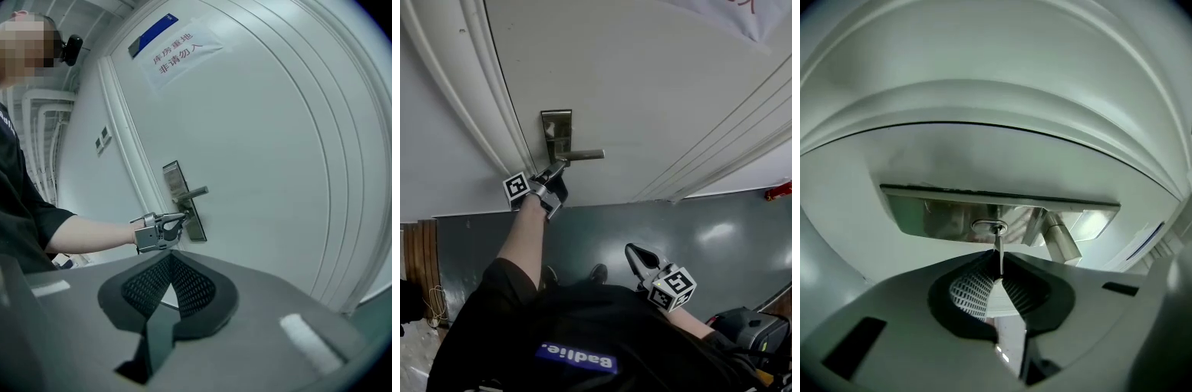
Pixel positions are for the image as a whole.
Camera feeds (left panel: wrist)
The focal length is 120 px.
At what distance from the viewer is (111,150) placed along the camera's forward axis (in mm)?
510

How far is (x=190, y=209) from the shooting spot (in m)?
0.43

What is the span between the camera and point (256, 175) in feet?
1.08

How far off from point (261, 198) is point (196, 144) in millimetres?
262

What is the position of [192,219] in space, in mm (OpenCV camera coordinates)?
(-12, 91, 446)

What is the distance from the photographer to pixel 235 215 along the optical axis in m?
0.39

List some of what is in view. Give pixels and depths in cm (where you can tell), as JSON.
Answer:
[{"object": "lock plate", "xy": [178, 183], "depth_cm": 41.9}, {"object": "paper notice", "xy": [178, 48]}]

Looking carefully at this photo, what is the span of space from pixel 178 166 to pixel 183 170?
0.85 inches

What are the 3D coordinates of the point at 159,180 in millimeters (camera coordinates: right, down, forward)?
(-149, -65, 457)

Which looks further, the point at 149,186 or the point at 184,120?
the point at 149,186

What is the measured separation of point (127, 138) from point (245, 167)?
19.60 inches

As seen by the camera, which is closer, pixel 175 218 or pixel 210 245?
pixel 175 218

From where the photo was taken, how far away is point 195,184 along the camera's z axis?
40.8 centimetres

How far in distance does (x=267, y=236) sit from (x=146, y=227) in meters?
0.40

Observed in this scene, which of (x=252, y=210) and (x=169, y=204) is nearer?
(x=252, y=210)

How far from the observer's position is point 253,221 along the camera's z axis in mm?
370

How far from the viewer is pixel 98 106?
0.46 m

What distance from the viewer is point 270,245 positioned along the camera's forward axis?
368mm
